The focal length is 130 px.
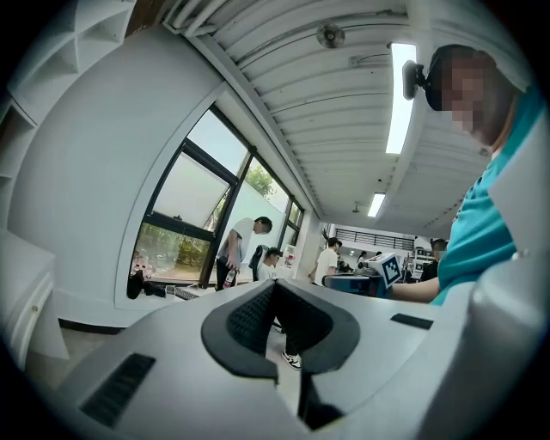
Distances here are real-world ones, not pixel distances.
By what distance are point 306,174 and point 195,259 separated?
264.0cm

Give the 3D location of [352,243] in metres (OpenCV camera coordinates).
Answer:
(3.029, 1.014, 4.514)

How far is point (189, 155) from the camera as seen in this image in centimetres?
123.0

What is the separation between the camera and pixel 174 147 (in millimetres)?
832

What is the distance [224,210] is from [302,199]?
7.571 ft

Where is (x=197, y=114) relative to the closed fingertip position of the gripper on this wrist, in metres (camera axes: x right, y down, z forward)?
(-0.719, -1.007, 0.806)

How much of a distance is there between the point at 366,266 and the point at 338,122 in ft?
6.242

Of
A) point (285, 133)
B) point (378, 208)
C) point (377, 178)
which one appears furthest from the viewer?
point (378, 208)

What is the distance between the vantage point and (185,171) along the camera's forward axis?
1261 mm

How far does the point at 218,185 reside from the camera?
1.673 metres

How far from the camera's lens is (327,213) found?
4590mm

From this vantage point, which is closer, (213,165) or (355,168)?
(213,165)

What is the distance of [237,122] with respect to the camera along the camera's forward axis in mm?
1518

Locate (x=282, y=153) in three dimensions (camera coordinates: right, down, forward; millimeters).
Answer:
(140, -1080, 2062)

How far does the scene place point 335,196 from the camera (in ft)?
10.830

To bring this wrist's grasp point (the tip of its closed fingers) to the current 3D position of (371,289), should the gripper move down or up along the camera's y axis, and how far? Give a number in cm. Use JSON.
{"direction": "down", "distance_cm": 10.7}

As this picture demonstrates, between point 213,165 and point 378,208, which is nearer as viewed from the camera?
point 213,165

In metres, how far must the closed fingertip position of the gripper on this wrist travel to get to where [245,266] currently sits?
2.302

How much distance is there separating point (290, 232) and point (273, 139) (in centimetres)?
238.4

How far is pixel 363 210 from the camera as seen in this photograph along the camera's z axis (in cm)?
354.8

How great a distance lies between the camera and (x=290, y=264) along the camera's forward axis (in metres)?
2.360

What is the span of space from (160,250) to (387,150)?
2758mm

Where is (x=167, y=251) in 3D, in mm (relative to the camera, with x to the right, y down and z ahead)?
(-1155, 370, 1154)

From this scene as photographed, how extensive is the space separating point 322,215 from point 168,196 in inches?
178.25

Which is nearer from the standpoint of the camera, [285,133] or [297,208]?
[285,133]

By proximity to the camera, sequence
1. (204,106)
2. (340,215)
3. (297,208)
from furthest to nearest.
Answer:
(340,215)
(297,208)
(204,106)

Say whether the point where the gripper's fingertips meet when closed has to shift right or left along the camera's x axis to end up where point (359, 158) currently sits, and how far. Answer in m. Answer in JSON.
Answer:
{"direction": "right", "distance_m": 1.438}
